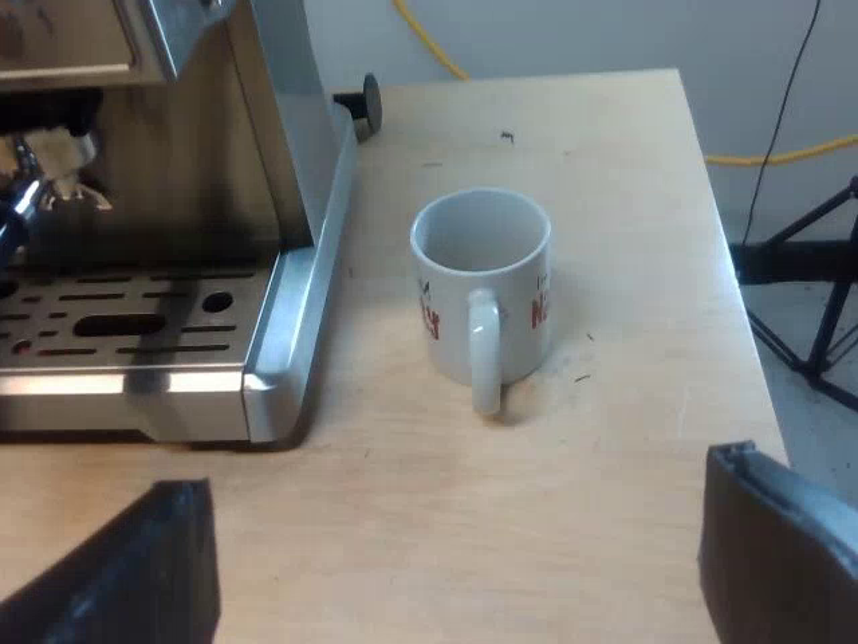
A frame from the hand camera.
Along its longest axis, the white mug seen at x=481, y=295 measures 5 inches.
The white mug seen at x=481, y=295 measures 3 inches across.
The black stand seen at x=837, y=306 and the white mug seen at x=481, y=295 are 43 inches apart.
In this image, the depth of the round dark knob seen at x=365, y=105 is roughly 28 inches.
